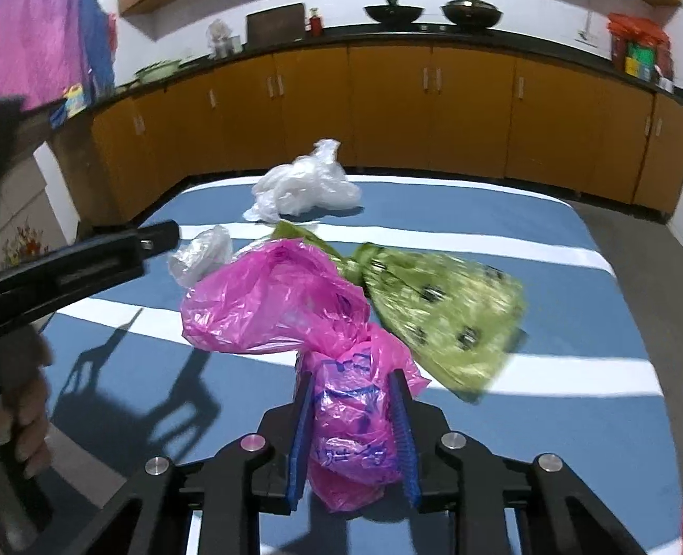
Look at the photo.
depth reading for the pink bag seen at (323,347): 11 centimetres.
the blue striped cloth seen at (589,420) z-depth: 13 centimetres.
